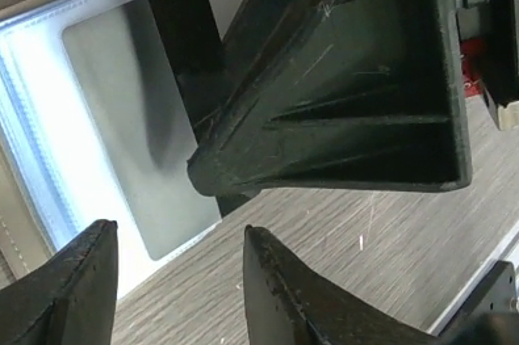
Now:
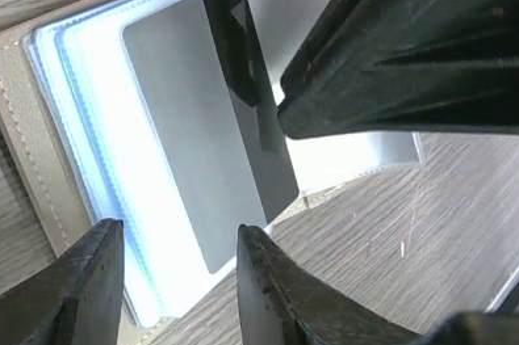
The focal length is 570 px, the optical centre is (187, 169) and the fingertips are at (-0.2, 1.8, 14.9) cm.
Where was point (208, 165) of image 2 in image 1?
[152, 164]
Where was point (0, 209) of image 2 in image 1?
out of view
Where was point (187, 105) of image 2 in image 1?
[131, 105]
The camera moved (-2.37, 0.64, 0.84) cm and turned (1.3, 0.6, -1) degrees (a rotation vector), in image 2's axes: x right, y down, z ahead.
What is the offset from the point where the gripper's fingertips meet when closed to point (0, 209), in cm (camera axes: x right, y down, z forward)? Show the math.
Match in image 1: out of view, so can't triangulate
Depth by eye ≈ 15.1 cm
Right of the camera = (x − centre x) × depth / focal length = (0 − 187) × 15.1 / 570 = -5.0 cm
Down from the camera = (y − centre y) × depth / focal length = (209 − 169) × 15.1 / 570 = 1.1 cm
Offset = (right, down, depth) − fingertips = (-5.0, 1.1, 15.1) − (-0.2, 1.8, 14.9) = (-4.8, -0.7, 0.2) cm
Between the fingers? maybe
